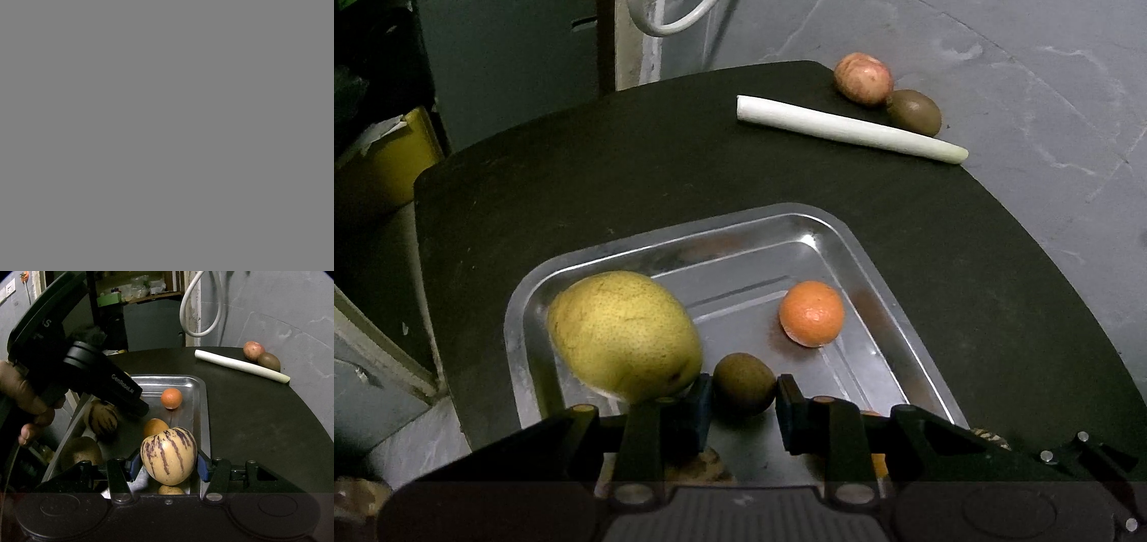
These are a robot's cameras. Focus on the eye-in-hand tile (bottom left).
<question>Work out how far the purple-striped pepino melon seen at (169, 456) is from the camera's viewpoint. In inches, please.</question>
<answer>4 in</answer>
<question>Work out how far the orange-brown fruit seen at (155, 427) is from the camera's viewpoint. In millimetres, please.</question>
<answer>186 mm</answer>
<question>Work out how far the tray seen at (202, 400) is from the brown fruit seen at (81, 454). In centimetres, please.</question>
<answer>19 cm</answer>
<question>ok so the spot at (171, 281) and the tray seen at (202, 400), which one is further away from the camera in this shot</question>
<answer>the spot at (171, 281)</answer>
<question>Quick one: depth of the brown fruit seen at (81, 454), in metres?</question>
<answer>0.15 m</answer>
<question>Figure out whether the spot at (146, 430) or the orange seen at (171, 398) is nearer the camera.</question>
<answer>the spot at (146, 430)</answer>
